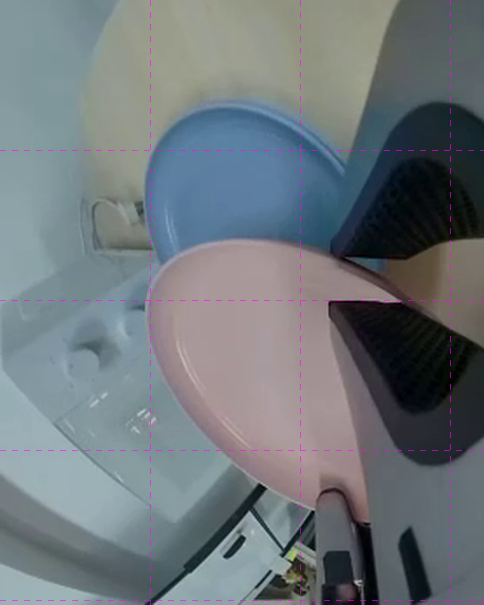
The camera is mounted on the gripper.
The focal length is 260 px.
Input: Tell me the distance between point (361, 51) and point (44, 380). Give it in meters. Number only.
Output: 0.382
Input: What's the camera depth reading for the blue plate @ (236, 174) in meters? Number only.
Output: 0.209
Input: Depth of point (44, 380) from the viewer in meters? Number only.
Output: 0.229
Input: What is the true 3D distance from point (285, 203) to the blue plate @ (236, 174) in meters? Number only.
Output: 0.050
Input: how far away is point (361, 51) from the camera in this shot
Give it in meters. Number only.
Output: 0.111
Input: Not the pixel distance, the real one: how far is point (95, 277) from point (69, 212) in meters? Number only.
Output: 0.341
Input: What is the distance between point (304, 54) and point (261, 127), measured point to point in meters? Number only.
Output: 0.057
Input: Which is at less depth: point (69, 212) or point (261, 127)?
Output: point (261, 127)
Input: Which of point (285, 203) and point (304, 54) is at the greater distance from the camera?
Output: point (285, 203)
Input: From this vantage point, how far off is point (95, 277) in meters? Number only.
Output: 0.339
